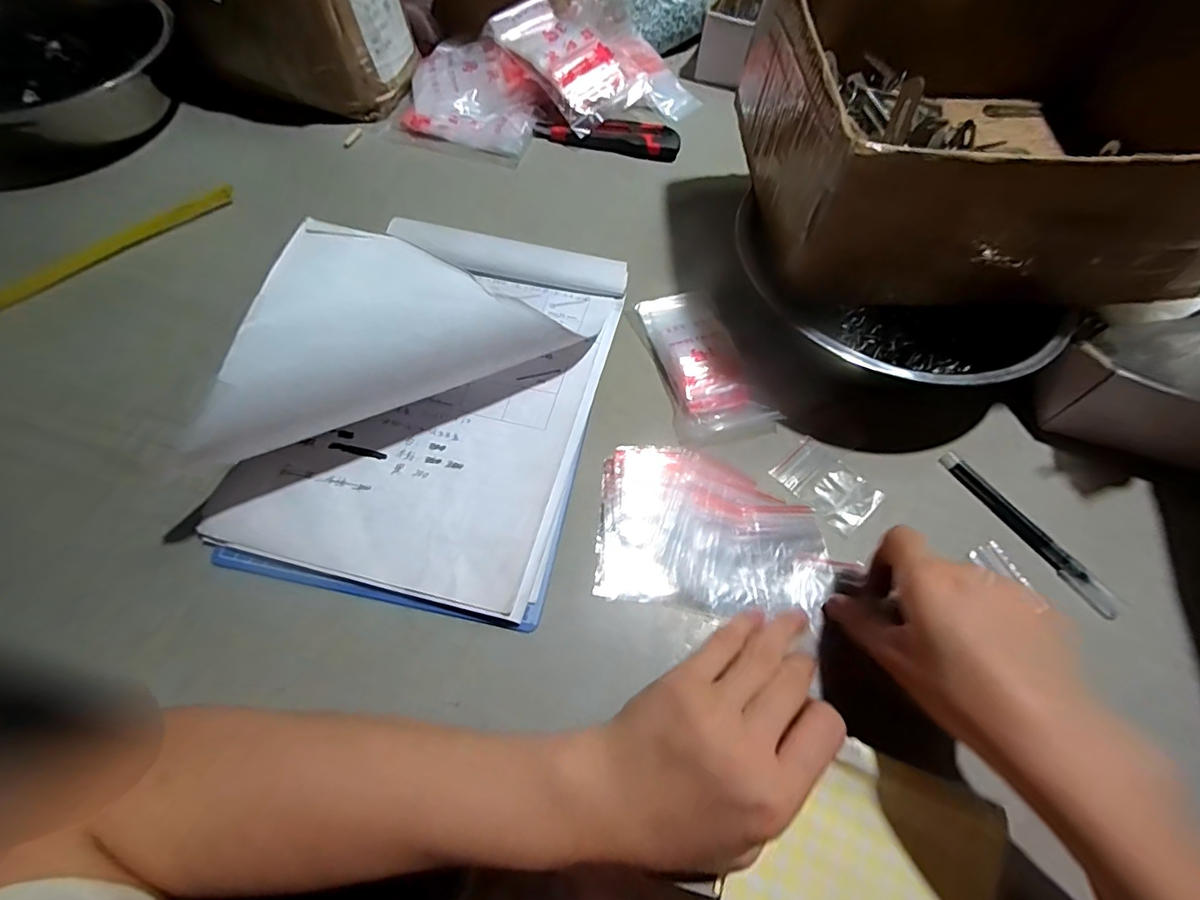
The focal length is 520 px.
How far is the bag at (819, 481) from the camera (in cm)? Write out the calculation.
Edge pixels: (789, 454), (868, 518)
Physical size ≈ 7.5 cm
Size in the image = √((868 - 789)² + (518 - 454)²) = 102 px
Distance from the camera = focal length · physical size / size in the image = 520 · 7.5 / 102 = 38.2 cm
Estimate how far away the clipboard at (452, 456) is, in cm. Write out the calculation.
Edge pixels: (466, 230), (367, 597)
Physical size ≈ 25.0 cm
Size in the image = √((466 - 367)² + (597 - 230)²) = 380 px
Distance from the camera = focal length · physical size / size in the image = 520 · 25.0 / 380 = 34.2 cm
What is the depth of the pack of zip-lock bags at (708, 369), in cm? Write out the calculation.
Edge pixels: (682, 293), (733, 439)
Physical size ≈ 12.5 cm
Size in the image = √((733 - 682)² + (439 - 293)²) = 155 px
Distance from the camera = focal length · physical size / size in the image = 520 · 12.5 / 155 = 41.9 cm
